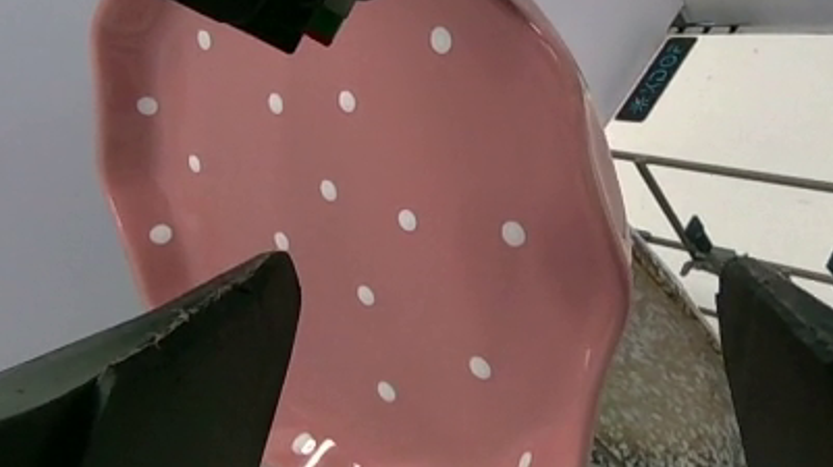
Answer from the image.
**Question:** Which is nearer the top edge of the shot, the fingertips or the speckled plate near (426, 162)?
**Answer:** the speckled plate near (426, 162)

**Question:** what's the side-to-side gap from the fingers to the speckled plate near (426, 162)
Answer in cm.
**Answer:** left: 2.1

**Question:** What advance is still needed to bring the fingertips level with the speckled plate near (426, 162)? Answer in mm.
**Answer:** 44

